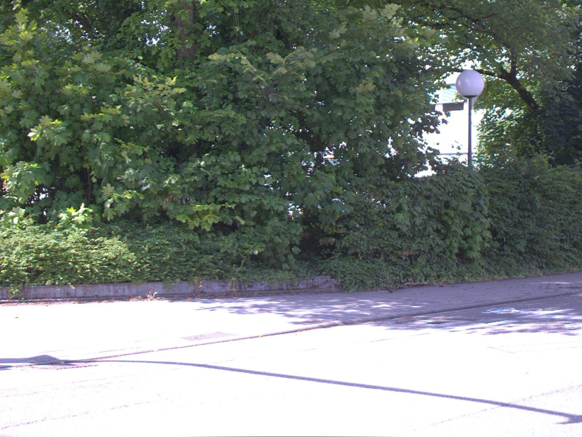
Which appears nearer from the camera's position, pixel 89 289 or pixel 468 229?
pixel 89 289

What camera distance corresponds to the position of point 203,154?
19.3m

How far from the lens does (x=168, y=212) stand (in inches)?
732

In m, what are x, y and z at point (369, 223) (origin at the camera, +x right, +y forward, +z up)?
(1.28, 20.41, -0.08)

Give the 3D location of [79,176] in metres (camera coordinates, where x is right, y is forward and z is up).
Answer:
(-3.29, 19.34, 0.66)

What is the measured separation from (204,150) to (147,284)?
2.95 meters

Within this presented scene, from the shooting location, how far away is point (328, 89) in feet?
66.1

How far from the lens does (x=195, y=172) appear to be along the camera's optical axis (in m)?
18.9

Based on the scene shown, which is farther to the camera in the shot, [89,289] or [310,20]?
[310,20]

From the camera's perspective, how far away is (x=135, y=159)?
18578mm

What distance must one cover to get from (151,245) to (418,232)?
5078 mm

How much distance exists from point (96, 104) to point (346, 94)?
4.57 m

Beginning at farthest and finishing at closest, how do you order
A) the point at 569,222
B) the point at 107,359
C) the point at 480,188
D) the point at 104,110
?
1. the point at 569,222
2. the point at 480,188
3. the point at 104,110
4. the point at 107,359

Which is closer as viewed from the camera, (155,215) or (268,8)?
(155,215)

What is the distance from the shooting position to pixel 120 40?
20554 mm

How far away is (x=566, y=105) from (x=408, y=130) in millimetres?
9958

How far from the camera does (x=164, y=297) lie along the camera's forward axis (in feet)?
59.5

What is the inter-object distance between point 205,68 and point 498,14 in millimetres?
7484

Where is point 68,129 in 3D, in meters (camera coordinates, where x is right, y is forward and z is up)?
(-3.24, 18.16, 1.29)

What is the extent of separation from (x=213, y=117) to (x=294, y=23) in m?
1.93

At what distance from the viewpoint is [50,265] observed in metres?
17.7

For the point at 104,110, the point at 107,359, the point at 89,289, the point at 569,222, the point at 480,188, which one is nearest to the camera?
the point at 107,359

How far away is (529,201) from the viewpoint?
77.7 ft
